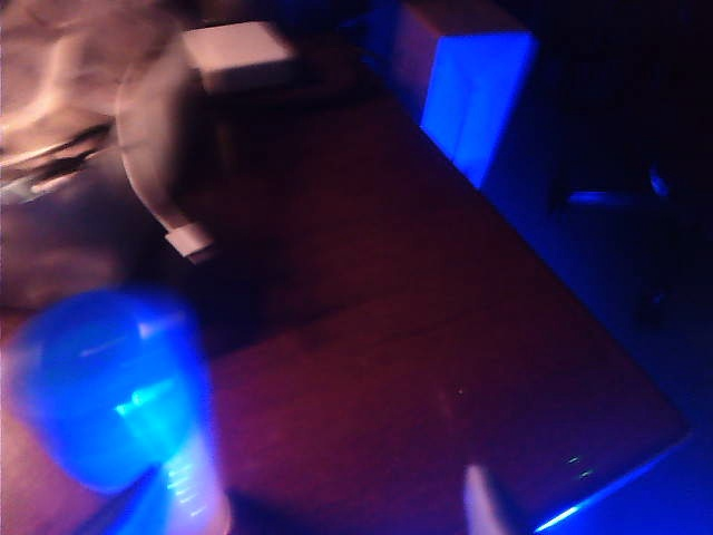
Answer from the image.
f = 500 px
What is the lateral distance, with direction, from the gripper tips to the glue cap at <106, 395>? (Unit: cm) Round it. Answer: 6 centimetres left
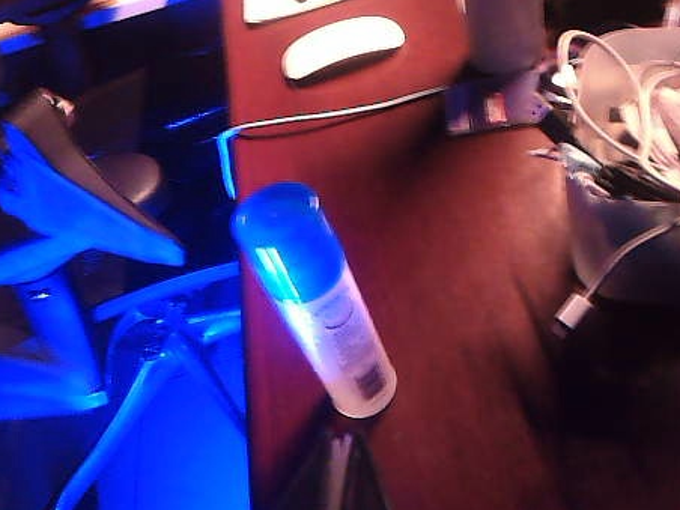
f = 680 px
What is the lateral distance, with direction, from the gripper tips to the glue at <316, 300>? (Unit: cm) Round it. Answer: 3 centimetres left
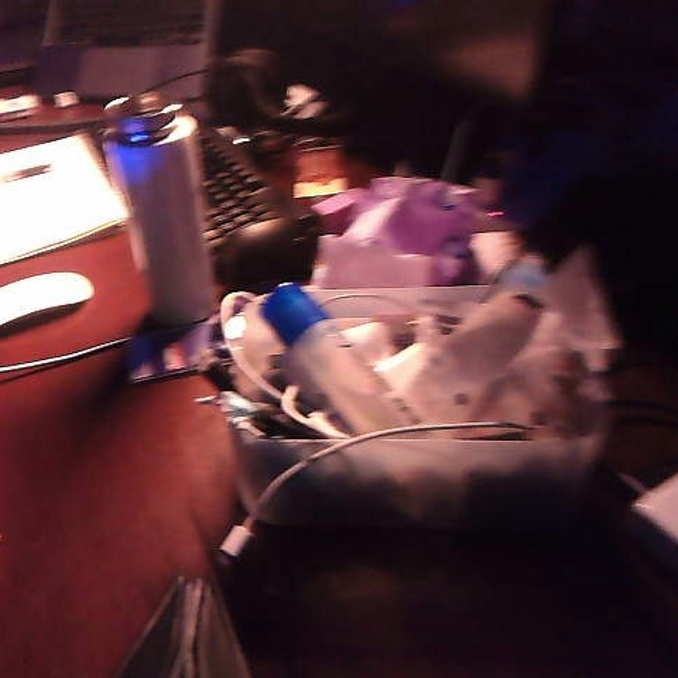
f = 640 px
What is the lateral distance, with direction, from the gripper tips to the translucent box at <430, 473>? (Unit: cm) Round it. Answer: 11 centimetres right
